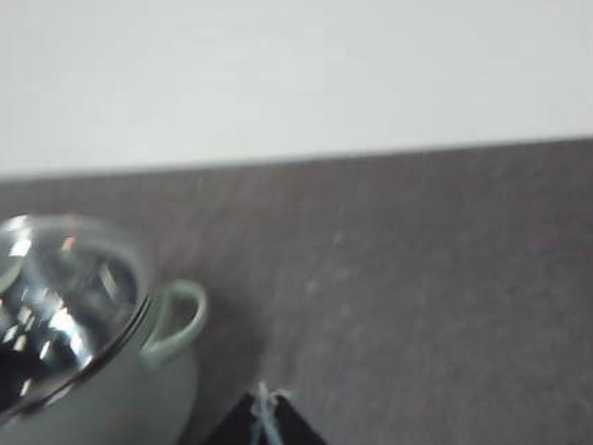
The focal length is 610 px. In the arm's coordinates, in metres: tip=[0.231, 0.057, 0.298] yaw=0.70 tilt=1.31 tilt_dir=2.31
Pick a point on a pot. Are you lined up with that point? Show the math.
Pot: pixel (28, 359)
Going straight down, the gripper lands: below the image
Offset right in the image ~ -0.243 m
Offset up in the image ~ 0.298 m
Image right, in the arm's axes = (cos(yaw), sin(yaw)) = (cos(0.70), sin(0.70)) = (0.765, 0.644)
Image up, in the arm's axes = (-sin(yaw), cos(yaw)) = (-0.644, 0.765)
Move = offset right * image right + offset up * image up = -0.243 * (0.765, 0.644) + 0.298 * (-0.644, 0.765) = (-0.378, 0.071) m
Goal = tip + move = (0.231, 0.057) + (-0.378, 0.071) = (-0.147, 0.128) m
Length of the move = sqrt((-0.378)**2 + 0.071**2) = 0.385 m
Lined up (within 0.02 m)? 0.385 >= 0.02, so no
